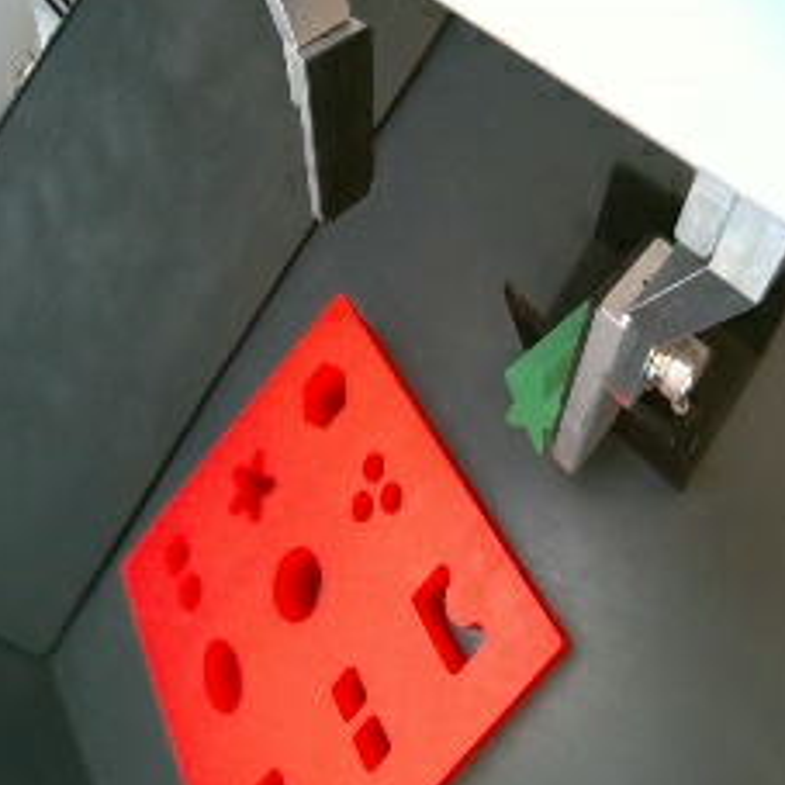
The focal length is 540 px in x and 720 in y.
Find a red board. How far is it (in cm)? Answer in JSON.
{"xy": [330, 620], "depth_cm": 33.2}
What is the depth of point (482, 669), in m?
0.293
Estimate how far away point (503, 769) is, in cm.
32.2
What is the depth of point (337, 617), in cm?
33.1
